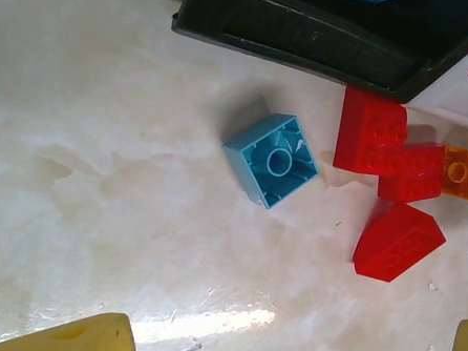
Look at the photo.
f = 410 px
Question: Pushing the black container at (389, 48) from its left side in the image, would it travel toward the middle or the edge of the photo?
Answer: the edge

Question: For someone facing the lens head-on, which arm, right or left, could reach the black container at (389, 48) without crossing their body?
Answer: left

